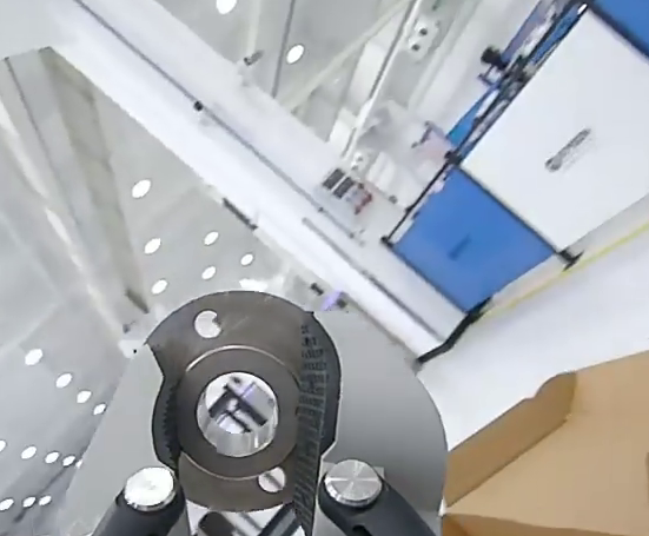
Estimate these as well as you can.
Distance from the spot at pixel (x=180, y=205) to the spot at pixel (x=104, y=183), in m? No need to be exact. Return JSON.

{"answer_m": 0.97}

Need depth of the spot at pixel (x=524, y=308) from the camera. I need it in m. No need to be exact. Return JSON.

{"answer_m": 4.25}

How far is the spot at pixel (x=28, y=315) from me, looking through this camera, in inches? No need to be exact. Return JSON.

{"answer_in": 186}

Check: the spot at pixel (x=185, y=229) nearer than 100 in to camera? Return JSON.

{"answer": false}

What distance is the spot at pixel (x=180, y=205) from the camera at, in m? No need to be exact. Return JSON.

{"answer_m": 5.37}

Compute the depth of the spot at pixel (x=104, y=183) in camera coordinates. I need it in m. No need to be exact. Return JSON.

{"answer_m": 4.48}

